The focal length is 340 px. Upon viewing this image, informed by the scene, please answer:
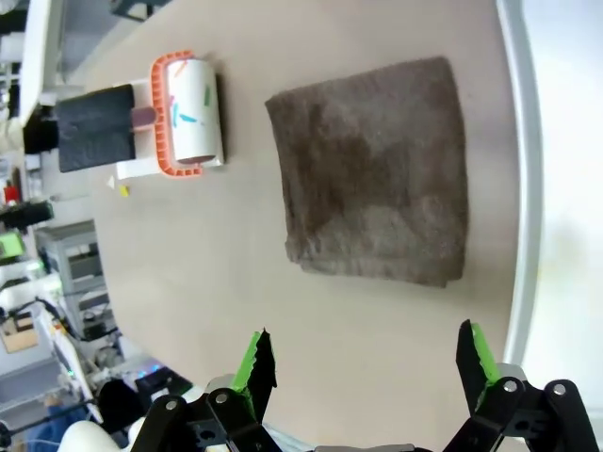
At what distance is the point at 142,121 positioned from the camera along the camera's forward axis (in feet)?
0.967

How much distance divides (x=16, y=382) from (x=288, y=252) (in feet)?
18.139

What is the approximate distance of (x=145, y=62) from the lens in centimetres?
42.8

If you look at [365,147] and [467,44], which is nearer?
[467,44]

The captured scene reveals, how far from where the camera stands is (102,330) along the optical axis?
5.847 ft

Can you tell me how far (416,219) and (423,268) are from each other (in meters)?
0.036

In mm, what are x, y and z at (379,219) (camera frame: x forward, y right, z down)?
(253, 62, -12)

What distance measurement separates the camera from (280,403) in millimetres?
396

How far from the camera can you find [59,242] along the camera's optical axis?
5.362 feet

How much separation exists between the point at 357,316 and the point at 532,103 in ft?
0.733

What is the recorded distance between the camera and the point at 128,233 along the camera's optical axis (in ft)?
1.827

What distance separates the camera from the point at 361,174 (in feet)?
0.845

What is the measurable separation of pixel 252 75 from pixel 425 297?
0.259 m

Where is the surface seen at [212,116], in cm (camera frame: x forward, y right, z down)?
(31.9, -8.3, -11.9)

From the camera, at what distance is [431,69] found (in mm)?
209

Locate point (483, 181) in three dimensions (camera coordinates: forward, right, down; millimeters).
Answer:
(209, 128, -38)

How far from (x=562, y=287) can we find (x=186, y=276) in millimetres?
435

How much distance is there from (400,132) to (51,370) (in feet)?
18.334

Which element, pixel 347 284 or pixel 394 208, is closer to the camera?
pixel 394 208

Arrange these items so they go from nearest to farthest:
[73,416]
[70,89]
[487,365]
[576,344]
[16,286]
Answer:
[487,365] → [576,344] → [70,89] → [16,286] → [73,416]

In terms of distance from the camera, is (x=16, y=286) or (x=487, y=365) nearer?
(x=487, y=365)

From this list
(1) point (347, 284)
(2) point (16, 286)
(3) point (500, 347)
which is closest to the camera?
(3) point (500, 347)

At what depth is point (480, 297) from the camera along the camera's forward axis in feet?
0.740
